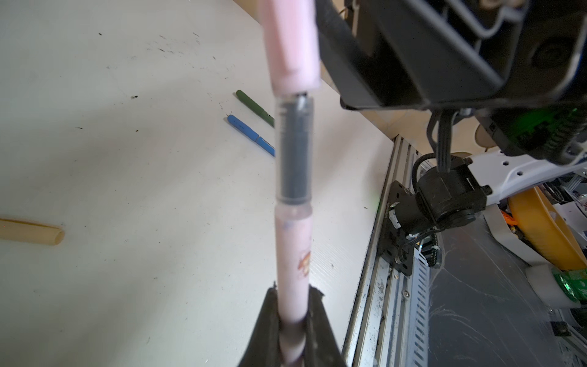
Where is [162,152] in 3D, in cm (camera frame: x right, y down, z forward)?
(-17.4, -3.8, 27.3)

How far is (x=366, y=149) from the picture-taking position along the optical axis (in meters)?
0.504

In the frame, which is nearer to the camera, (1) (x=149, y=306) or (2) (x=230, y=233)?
(1) (x=149, y=306)

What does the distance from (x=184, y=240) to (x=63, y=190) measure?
4.92 inches

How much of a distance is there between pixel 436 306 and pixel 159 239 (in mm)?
437

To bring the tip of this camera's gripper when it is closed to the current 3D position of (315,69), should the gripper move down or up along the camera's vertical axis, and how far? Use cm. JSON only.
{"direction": "up", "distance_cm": 7.7}

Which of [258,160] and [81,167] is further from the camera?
[258,160]

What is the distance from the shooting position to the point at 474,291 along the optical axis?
0.418 meters

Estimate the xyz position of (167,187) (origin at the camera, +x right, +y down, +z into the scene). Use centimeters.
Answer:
(-15.6, 0.5, 25.5)

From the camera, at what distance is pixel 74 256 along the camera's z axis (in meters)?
0.189

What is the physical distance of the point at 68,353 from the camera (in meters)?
0.162

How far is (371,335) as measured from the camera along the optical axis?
27.8 cm

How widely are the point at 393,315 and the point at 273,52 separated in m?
0.371

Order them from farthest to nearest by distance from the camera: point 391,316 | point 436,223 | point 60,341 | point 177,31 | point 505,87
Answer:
point 177,31, point 436,223, point 391,316, point 60,341, point 505,87

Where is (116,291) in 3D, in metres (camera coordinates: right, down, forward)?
(-0.164, 0.094, 0.190)

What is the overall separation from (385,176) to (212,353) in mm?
443

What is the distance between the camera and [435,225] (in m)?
0.342

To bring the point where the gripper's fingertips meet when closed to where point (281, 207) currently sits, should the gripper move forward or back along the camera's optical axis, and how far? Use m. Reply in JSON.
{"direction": "back", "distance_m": 0.035}

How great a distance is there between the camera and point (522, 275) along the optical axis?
0.542 metres

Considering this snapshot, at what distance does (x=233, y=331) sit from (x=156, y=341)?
69mm

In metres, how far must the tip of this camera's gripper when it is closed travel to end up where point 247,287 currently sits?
0.168

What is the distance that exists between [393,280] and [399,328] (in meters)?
0.063

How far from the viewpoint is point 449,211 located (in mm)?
307

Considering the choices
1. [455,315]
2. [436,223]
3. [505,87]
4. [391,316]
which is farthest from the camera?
[455,315]

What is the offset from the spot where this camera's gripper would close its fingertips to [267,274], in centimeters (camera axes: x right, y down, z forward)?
(-3.2, 5.6, 16.4)

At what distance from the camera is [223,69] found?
410 mm

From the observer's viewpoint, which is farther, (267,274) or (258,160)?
(258,160)
